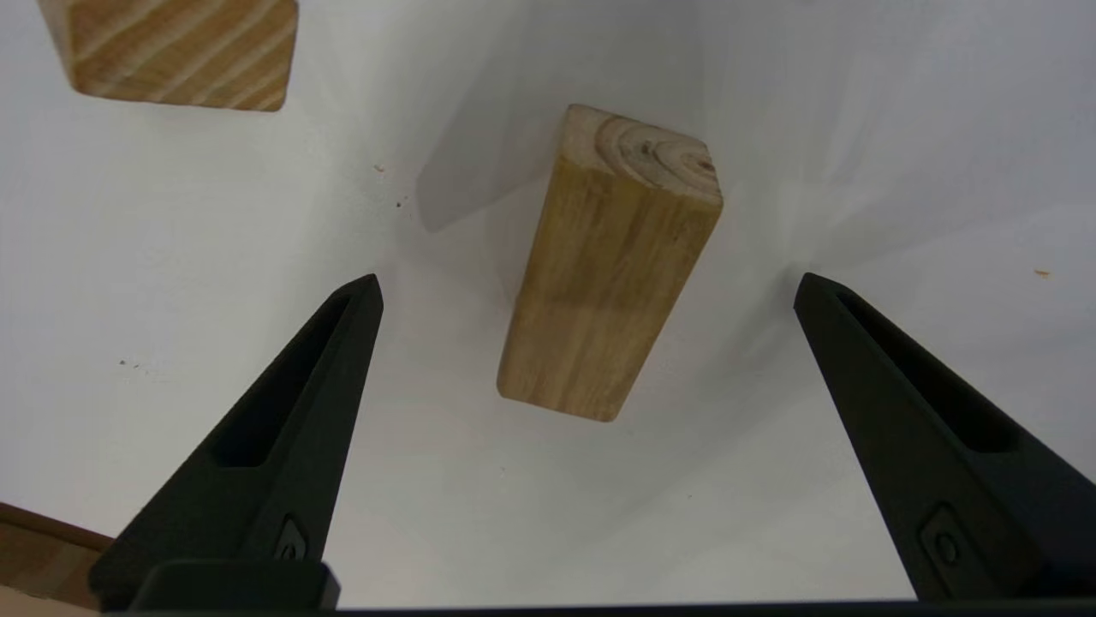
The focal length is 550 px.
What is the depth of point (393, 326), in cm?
16.1
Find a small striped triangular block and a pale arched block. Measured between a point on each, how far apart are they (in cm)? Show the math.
Small striped triangular block: at (179, 51), depth ≈ 10.1 cm
Pale arched block: at (612, 266), depth ≈ 10.2 cm
Offset in the image plane ≈ 8.9 cm
Depth offset = 10.2 - 10.1 = 0.1 cm
Distance = √(offset in the image plane² + depth offset²) = √(8.9² + 0.1²) = 8.9 cm
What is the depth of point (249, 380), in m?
0.182
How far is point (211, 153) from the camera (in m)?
0.131
